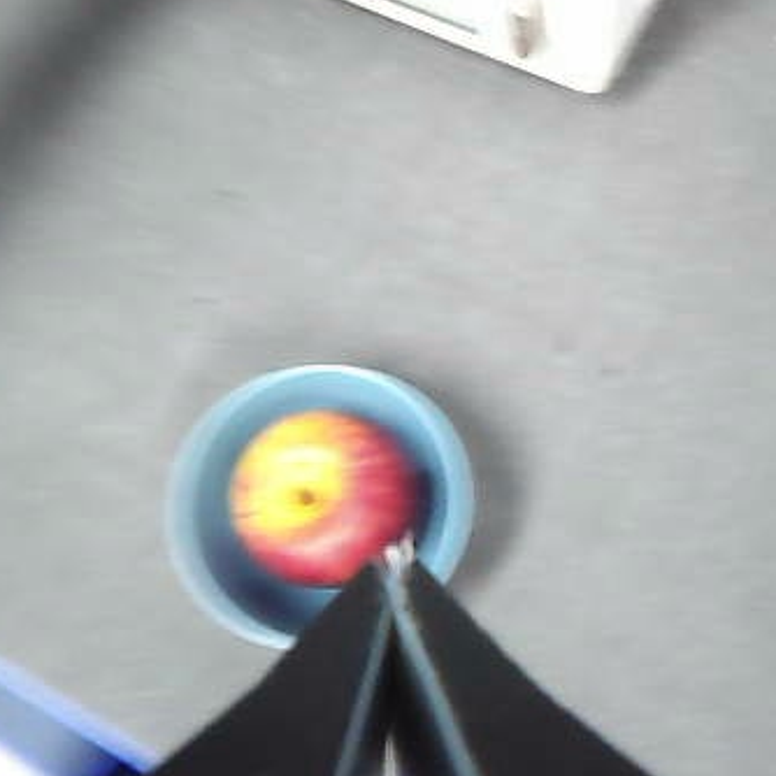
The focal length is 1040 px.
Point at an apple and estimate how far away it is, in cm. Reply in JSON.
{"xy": [324, 486], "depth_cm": 42.8}
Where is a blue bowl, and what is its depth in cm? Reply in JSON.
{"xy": [247, 598], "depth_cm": 43.6}
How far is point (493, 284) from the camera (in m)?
0.52
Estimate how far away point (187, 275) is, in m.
0.54
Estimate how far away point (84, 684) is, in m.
0.47
